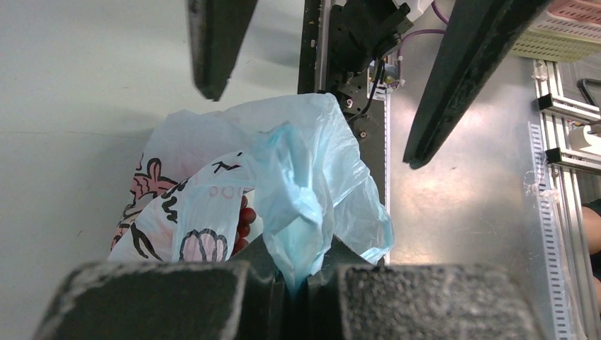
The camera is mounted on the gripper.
In the gripper's forward direction, the gap from the tips to the plastic bag at (195, 210) measures 2.9 cm.
Relative to the jaws, the side-to-side position of the plastic bag at (195, 210) is 7.0 cm left.
